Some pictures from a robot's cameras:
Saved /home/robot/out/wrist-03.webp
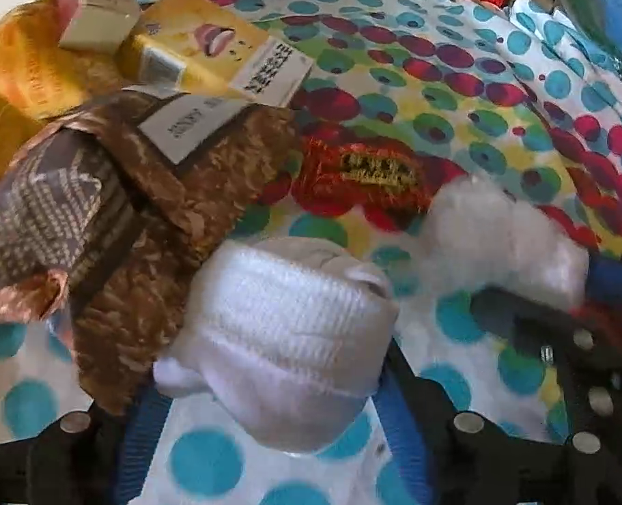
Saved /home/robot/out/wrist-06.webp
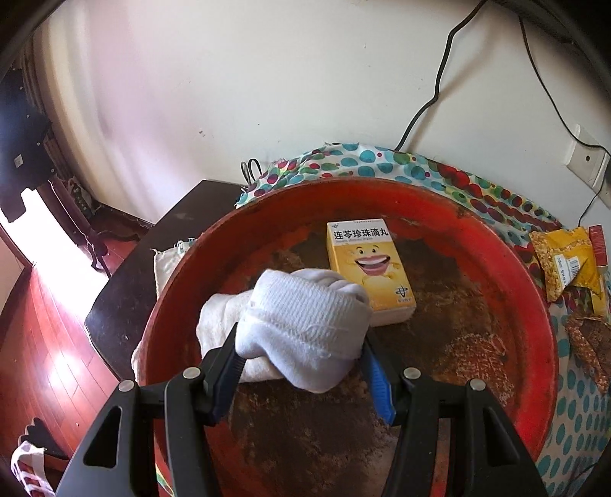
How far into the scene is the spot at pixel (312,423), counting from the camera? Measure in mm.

The camera is 128 mm from the spot at pixel (312,423).

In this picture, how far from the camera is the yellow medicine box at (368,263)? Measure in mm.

Maybe 166 mm.

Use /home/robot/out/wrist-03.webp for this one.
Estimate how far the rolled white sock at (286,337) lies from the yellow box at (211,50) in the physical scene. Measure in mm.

Roughly 144 mm in a straight line.

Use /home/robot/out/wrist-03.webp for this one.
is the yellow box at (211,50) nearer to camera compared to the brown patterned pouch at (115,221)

No

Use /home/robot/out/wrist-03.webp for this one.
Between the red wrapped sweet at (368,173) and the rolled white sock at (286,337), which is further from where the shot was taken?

That's the red wrapped sweet.

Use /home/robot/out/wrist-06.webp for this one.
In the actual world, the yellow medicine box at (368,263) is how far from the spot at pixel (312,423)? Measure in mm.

I'd say 118 mm.

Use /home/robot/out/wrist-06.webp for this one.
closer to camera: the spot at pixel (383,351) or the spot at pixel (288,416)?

The spot at pixel (383,351), I think.

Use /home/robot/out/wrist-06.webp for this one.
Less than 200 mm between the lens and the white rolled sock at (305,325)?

Yes

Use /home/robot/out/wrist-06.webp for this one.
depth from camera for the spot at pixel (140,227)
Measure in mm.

Around 1111 mm.

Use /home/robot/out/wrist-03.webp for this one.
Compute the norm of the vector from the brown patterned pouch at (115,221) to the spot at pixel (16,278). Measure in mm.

Just about 34 mm.

